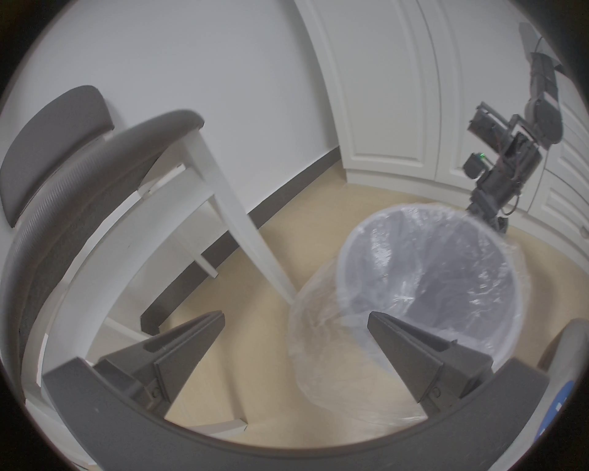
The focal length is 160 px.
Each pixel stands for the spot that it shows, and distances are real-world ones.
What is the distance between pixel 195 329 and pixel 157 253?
546 millimetres

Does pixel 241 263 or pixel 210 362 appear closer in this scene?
pixel 210 362

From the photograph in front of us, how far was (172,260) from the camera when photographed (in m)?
0.469

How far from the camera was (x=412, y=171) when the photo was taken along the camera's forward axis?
487 millimetres

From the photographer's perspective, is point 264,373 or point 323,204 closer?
point 264,373

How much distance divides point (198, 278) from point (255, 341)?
354mm

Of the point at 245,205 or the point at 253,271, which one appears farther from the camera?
the point at 245,205

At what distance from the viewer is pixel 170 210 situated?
0.404 ft

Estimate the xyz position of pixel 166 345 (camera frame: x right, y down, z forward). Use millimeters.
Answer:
(-54, 46, 47)

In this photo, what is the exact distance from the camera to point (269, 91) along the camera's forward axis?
1.712 ft

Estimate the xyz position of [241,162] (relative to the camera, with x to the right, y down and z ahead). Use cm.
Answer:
(-20.4, -28.4, 56.1)

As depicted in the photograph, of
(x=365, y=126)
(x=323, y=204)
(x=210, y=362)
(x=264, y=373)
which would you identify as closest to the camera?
(x=264, y=373)

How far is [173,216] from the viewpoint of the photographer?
12.7cm

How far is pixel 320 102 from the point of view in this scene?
2.410ft

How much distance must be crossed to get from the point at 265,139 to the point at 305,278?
0.571m

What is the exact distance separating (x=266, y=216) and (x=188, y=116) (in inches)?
24.62

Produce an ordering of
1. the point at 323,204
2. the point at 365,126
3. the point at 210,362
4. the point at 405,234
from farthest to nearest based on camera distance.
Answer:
the point at 323,204
the point at 365,126
the point at 210,362
the point at 405,234

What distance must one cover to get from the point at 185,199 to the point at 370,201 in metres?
0.650

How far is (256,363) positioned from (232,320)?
0.490ft

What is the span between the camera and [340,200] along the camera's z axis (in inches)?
26.79

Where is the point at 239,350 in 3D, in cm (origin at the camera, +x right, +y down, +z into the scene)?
(-14.3, 30.0, 34.8)

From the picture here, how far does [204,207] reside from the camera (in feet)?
1.700

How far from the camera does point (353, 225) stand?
548 millimetres
